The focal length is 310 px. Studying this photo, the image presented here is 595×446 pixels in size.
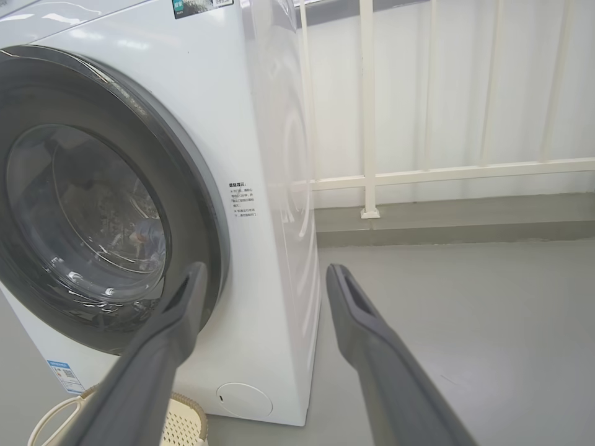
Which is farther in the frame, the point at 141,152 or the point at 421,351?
the point at 421,351

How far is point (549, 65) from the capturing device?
100.4cm

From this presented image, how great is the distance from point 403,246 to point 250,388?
0.83 m

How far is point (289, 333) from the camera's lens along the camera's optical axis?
0.47 m

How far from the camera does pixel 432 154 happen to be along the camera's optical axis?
3.801 ft

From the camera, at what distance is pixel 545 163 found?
1.11m

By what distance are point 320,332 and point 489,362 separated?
0.37 meters

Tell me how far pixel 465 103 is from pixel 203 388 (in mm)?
1156

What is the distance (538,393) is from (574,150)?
35.08 inches

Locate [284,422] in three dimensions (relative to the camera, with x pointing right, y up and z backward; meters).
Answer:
(-0.024, -0.369, -0.555)

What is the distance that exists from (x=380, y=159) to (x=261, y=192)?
907mm

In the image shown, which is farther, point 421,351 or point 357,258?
point 357,258

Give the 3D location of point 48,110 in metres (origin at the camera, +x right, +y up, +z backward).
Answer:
(-0.328, 0.149, -0.349)

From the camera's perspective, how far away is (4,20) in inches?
12.70

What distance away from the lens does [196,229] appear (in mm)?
371

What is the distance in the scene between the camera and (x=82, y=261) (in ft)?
1.72

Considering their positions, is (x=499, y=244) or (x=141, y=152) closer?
(x=141, y=152)

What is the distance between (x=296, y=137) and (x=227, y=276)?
302 mm

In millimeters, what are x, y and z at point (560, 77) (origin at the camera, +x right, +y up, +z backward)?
(805, 448, -989)

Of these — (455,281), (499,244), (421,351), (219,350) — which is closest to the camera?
(219,350)

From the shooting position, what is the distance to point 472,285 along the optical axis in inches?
37.34

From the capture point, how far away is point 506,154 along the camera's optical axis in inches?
44.64

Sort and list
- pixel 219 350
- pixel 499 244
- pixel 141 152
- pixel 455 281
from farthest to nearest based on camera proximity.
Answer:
pixel 499 244, pixel 455 281, pixel 219 350, pixel 141 152
